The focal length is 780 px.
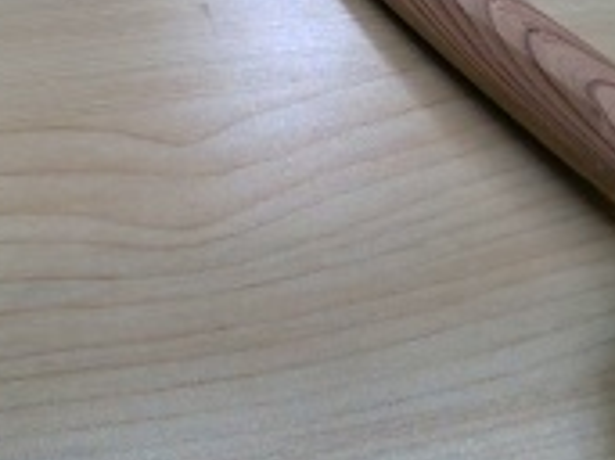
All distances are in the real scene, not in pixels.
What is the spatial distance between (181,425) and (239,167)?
6.2cm

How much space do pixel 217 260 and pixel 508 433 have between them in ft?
0.195

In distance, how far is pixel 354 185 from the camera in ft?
0.545

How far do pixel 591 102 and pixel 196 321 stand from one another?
86 millimetres

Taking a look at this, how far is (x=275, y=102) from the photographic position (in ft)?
0.599

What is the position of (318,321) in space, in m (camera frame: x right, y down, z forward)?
(0.001, 0.017, 0.143)

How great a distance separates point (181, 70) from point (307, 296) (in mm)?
73

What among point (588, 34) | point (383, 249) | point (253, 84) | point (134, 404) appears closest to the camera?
point (134, 404)

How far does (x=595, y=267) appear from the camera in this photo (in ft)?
0.512

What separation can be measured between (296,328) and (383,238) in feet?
0.091

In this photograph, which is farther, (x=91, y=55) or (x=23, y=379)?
(x=91, y=55)

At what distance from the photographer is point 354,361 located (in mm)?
138

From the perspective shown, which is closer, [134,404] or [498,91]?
[134,404]

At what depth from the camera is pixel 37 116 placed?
17.5cm

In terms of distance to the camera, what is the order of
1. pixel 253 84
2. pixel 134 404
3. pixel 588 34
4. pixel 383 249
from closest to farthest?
pixel 134 404 → pixel 383 249 → pixel 253 84 → pixel 588 34

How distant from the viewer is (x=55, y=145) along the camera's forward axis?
0.169 m

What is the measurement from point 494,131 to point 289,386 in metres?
0.080

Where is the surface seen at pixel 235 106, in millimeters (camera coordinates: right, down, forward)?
(-17, -29, 181)

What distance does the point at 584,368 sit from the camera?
0.141 metres

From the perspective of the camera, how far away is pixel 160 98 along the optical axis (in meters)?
0.181

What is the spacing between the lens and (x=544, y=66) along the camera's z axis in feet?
0.545

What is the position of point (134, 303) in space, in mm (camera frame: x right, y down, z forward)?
(-32, 14, 143)
